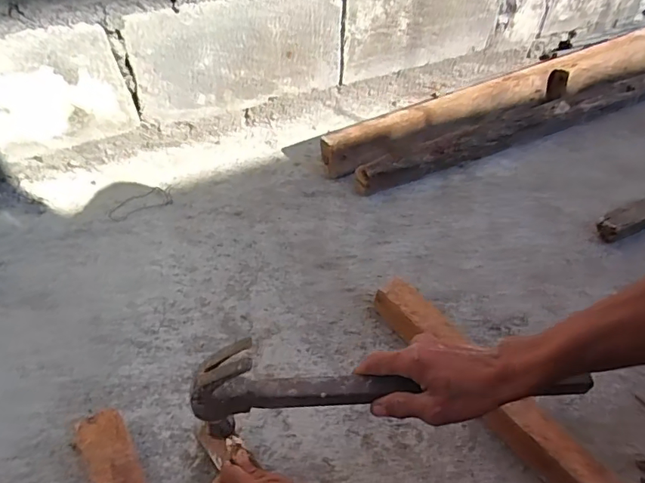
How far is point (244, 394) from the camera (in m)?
0.42
